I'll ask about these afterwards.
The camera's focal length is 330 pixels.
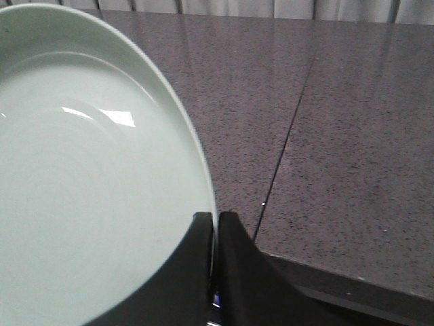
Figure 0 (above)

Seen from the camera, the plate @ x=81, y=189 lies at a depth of fifteen centimetres.
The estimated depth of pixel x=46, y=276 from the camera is fifteen centimetres.
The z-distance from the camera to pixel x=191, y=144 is fourteen centimetres.
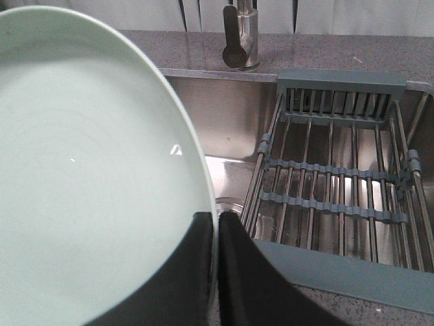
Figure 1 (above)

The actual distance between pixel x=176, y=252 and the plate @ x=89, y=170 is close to eight centimetres.
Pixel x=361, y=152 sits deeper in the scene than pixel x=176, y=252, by forty-nine centimetres.
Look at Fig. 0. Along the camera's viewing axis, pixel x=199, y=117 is fifty centimetres out.
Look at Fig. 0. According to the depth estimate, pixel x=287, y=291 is seven centimetres from the camera.
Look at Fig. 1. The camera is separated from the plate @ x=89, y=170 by fifteen centimetres.
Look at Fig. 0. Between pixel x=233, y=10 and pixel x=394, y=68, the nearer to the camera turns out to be pixel x=394, y=68.
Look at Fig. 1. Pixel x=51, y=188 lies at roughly sixteen centimetres from the camera.
